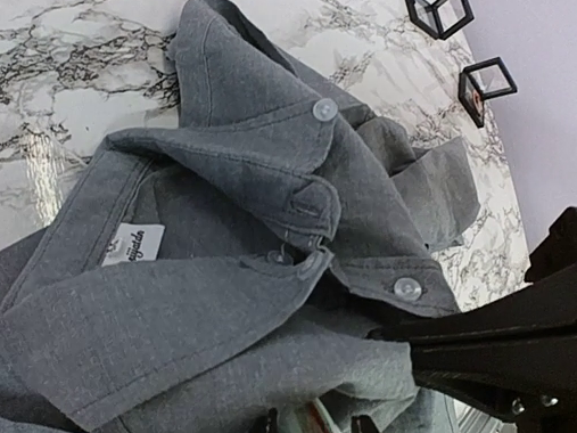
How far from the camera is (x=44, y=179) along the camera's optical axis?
0.565 feet

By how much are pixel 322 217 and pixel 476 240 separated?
0.394 metres

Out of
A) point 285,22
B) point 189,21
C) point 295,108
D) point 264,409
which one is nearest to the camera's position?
point 264,409

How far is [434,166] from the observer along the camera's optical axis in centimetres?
33.8

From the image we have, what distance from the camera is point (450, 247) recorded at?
410mm

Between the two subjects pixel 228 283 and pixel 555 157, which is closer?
pixel 228 283

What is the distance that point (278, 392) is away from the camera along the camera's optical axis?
0.096 m

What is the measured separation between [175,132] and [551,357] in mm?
184

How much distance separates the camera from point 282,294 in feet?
0.389

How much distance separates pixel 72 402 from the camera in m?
0.084

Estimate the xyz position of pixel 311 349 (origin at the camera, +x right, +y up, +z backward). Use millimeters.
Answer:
(6, -37, -103)

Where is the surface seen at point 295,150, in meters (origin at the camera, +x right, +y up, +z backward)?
(0.003, 0.029, -0.169)

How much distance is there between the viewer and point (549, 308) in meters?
0.098

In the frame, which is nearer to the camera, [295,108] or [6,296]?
[6,296]

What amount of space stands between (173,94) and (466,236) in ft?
1.233

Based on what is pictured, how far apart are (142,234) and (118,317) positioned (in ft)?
0.256

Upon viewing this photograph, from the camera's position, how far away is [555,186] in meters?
0.588
